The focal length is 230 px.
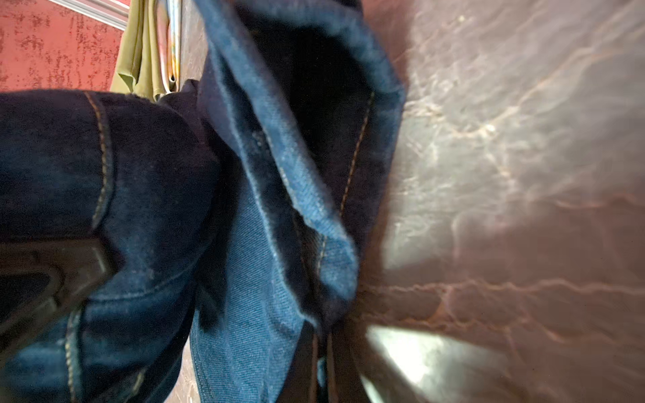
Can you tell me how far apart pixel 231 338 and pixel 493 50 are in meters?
0.161

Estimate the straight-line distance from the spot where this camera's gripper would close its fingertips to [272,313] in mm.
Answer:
22

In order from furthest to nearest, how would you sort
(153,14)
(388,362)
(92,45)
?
1. (92,45)
2. (153,14)
3. (388,362)

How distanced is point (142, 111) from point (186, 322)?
11.4 centimetres

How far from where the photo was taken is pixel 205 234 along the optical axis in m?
0.117

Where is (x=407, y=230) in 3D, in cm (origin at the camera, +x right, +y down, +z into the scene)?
(3.0, 1.1, 7.7)

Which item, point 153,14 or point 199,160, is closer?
point 199,160

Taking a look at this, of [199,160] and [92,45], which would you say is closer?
[199,160]

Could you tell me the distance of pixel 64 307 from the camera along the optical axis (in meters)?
0.075

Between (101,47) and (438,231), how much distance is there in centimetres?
72.4

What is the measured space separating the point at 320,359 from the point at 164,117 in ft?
0.351

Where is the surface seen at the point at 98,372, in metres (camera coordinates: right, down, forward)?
(-0.088, 0.066, 0.090)

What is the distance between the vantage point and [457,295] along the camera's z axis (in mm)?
66

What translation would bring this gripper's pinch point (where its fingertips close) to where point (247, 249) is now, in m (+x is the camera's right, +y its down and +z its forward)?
(-0.035, -0.024, 0.021)

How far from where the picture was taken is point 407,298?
0.251 feet

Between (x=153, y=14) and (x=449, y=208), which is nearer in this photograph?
(x=449, y=208)

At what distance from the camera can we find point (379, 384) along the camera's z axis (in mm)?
83

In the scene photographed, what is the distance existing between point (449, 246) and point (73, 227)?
12.3cm

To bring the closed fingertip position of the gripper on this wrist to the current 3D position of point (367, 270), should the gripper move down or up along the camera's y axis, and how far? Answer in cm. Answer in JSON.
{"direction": "up", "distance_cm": 2.3}

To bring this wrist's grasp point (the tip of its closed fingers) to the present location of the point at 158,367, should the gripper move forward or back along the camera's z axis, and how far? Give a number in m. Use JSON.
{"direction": "forward", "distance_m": 0.025}

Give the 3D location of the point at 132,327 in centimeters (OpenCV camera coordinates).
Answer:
(-7.8, 5.2, 9.5)

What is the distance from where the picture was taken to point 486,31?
0.203 feet

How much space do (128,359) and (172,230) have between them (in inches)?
2.20

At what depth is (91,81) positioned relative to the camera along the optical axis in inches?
18.84

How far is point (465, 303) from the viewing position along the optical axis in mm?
64

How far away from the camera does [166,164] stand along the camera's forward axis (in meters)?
0.092

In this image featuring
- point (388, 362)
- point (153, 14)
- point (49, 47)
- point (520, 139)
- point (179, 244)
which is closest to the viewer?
point (520, 139)
